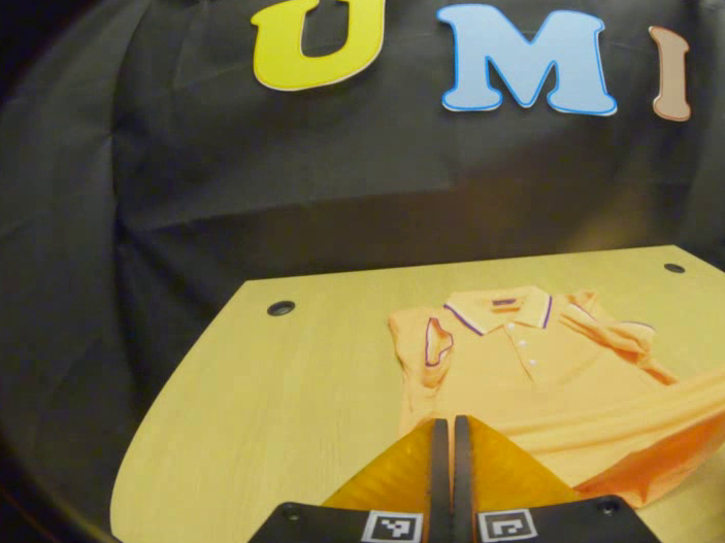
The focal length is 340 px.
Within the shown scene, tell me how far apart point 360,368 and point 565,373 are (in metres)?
0.274

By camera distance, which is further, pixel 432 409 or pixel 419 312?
pixel 419 312

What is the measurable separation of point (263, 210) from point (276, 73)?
36.2 centimetres

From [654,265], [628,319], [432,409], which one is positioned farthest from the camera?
[654,265]

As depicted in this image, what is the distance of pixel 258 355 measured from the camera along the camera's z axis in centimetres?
49.7

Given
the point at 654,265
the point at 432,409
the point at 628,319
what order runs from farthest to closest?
1. the point at 654,265
2. the point at 628,319
3. the point at 432,409

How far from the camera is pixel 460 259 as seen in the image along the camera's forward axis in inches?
28.71

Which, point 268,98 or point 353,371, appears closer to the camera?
point 353,371

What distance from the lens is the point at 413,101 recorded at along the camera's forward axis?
59.7cm

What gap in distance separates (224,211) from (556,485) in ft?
2.716

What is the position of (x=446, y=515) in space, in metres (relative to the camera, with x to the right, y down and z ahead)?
(0.017, 0.076, 0.065)

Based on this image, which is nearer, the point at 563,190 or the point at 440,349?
the point at 440,349

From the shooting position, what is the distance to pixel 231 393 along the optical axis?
417 millimetres

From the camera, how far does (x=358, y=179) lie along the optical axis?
26.70 inches

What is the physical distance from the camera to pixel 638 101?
0.471 meters

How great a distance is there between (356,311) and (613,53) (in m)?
0.877

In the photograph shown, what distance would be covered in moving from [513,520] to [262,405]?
0.398 metres

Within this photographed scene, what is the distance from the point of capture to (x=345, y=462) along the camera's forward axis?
0.291m

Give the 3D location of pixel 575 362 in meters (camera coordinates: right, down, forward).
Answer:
(0.270, 0.137, 0.347)

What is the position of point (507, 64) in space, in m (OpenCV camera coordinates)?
(0.261, -0.495, 0.507)

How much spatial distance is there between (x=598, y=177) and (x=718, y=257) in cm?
49.9

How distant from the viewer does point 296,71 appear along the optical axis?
0.600 meters

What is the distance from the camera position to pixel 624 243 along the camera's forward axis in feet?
2.144
